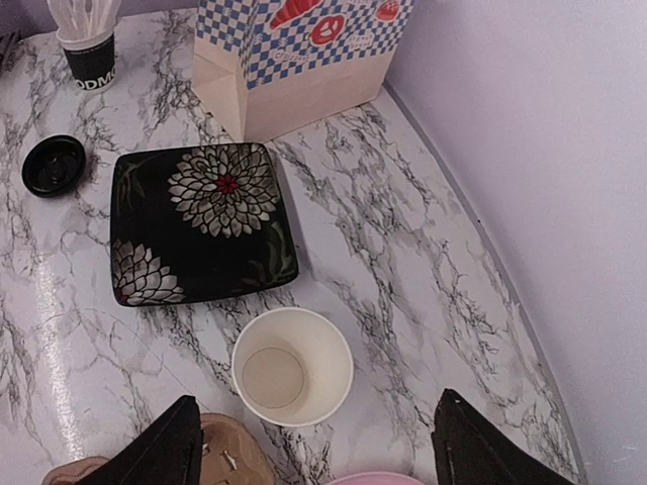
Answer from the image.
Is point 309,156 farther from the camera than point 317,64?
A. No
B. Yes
B. Yes
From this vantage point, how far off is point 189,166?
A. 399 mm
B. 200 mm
A. 399 mm
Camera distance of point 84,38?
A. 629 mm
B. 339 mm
B. 339 mm
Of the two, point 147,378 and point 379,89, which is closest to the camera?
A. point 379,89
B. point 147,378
B. point 147,378
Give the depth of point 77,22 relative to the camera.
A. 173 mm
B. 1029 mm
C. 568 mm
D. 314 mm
D. 314 mm
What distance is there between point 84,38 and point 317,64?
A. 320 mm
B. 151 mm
A. 320 mm
